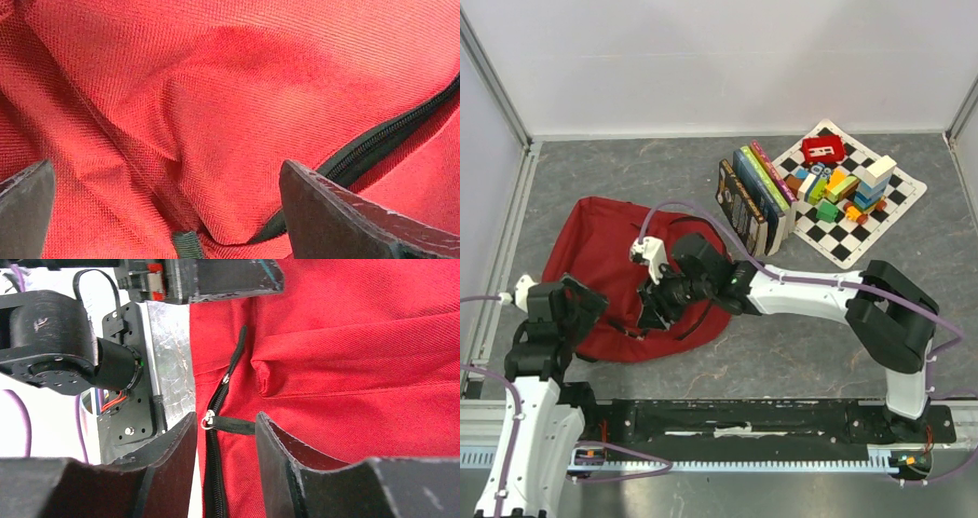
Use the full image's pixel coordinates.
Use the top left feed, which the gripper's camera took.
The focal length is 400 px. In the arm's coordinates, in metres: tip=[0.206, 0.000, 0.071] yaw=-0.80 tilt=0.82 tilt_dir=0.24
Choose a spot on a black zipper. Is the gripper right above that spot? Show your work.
Black zipper: at (410, 121)
Spot straight below the gripper: (146, 159)
Error right in the picture ≈ 0.135 m
Error up in the picture ≈ 0.008 m
Picture right, in the arm's axes = (cos(yaw), sin(yaw)) = (cos(-0.80), sin(-0.80)) = (0.697, -0.717)
Picture up, in the arm's axes = (-sin(yaw), cos(yaw)) = (0.717, 0.697)
Move = error right × picture right + error up × picture up = 0.135 × (0.697, -0.717) + 0.008 × (0.717, 0.697) = (0.100, -0.091) m
Goal = tip + move = (0.206, 0.000) + (0.100, -0.091) = (0.306, -0.091) m
Length of the move = √(0.100² + (-0.091)²) = 0.135 m
Lined up (within 0.02 m)? 0.135 ≥ 0.02, so no
